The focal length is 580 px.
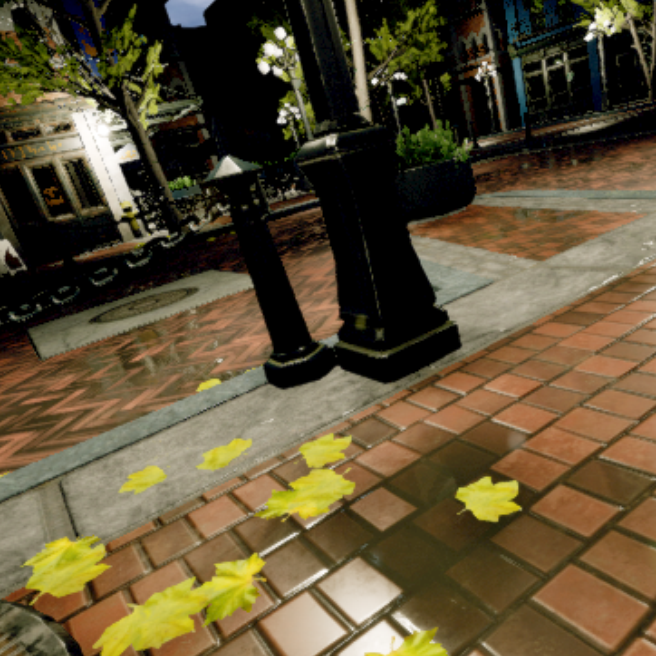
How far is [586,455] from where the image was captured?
1349 mm

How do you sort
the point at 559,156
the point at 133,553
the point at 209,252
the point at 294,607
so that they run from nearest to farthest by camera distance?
1. the point at 294,607
2. the point at 133,553
3. the point at 209,252
4. the point at 559,156

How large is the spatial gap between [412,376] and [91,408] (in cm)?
205

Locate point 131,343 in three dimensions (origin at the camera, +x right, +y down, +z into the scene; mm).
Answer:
(-1455, 144, 4788)

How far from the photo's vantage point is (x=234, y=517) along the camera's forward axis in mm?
1600

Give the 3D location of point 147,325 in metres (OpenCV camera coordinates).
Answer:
(-1.48, 0.01, 5.33)

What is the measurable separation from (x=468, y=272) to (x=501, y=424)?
186 cm

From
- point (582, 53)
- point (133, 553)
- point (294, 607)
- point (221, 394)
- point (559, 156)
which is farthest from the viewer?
point (582, 53)

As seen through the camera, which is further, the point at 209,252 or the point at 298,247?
the point at 209,252

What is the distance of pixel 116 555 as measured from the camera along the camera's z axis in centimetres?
162

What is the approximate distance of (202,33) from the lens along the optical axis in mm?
35466

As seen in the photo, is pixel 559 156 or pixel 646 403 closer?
pixel 646 403

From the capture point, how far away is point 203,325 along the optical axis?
15.5ft

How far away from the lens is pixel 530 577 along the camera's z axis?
1045mm

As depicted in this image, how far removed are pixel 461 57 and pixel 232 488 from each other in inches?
1541

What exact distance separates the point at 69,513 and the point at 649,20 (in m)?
26.9

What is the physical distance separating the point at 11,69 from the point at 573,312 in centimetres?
1273

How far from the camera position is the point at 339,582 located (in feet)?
3.98

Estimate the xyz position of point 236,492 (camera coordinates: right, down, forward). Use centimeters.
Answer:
(-25, 48, 173)

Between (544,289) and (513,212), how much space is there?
275 cm

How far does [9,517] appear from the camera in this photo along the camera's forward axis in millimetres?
1993

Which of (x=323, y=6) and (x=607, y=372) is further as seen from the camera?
(x=323, y=6)

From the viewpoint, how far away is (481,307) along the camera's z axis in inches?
106
